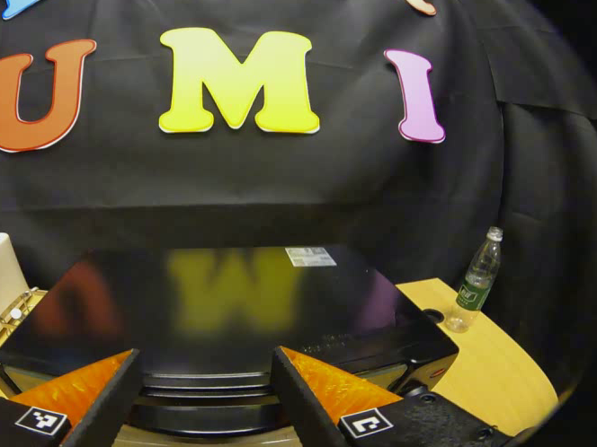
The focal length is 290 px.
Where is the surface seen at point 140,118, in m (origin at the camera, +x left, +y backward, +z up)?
(0.291, -0.462, 0.242)

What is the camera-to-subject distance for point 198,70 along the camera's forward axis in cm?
48.2

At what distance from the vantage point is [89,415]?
55mm

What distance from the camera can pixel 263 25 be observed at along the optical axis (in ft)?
1.663

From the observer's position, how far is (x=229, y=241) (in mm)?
581

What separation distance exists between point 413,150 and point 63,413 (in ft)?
2.487

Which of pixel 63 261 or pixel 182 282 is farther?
pixel 63 261

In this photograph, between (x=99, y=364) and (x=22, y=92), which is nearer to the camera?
(x=99, y=364)

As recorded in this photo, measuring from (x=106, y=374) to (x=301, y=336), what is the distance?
4.56 inches

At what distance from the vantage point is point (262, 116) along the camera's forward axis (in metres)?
0.553

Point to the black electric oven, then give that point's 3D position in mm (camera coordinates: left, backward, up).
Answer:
[218,307], at (54, -188, -68)

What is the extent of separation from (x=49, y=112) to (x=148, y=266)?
488mm

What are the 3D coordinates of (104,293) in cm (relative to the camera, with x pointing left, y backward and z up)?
(14.7, -18.0, -6.3)

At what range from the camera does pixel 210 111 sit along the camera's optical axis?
1.685 ft

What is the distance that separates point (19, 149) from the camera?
35.9 cm

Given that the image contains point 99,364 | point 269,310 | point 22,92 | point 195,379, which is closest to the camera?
point 99,364

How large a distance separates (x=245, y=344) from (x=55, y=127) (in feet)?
1.922

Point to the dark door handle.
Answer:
(204, 416)

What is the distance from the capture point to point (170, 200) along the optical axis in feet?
1.703
